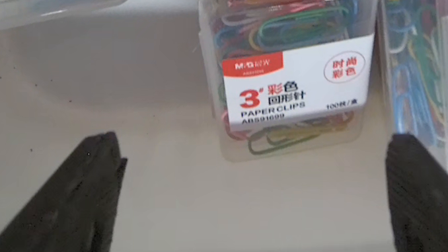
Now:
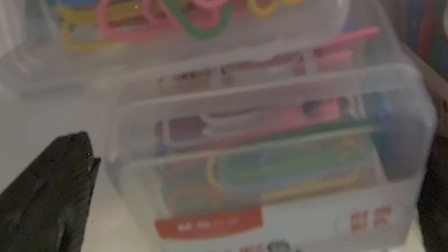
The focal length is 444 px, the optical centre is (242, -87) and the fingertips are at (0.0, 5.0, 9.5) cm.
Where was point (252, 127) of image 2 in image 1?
[277, 6]
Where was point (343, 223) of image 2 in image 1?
[329, 69]
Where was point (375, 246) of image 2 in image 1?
[347, 92]
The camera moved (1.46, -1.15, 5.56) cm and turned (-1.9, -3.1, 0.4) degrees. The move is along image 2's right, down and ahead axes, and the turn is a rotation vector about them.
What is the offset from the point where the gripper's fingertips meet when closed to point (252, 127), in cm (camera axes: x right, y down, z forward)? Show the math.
In image 1: (277, 6)
Lens distortion: small
With the camera's turn undone = (277, 6) rotated by (1.9, 3.1, -0.4) degrees = (302, -9)
Disparity in y = -9 - 127 = -136 px
Pixels from centre = -9 - (-87) = 78 px
Depth = (focal length · move down - pixels from centre · move ahead) / disparity = (444 · (-1.15) - 78 · 5.56) / (-136) = (-510.6 - 433.68) / (-136) = -944.28 / (-136) = 6.9 cm
Right of the camera ≈ 0.2 cm
Down from the camera ≈ 3.1 cm
From the fingertips = (right, down, depth) - fingertips = (0.2, 3.1, 6.9) - (0.0, 5.0, 9.5) = (0.2, -1.9, -2.6) cm
Between the fingers? no
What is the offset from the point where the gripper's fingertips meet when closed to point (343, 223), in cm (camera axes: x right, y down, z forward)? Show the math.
In image 1: (329, 69)
Lens distortion: small
With the camera's turn undone = (329, 69) rotated by (1.9, 3.1, -0.4) degrees = (354, 54)
Disparity in y = 54 - 223 = -169 px
Pixels from centre = 54 - (-87) = 141 px
Depth = (focal length · move down - pixels from centre · move ahead) / disparity = (444 · (-1.15) - 141 · 5.56) / (-169) = (-510.6 - 783.96) / (-169) = -1294.56 / (-169) = 7.7 cm
Right of the camera ≈ 1.8 cm
Down from the camera ≈ 5.0 cm
From the fingertips = (right, down, depth) - fingertips = (1.8, 5.0, 7.7) - (0.0, 5.0, 9.5) = (1.8, 0.0, -1.8) cm
Between the fingers? yes
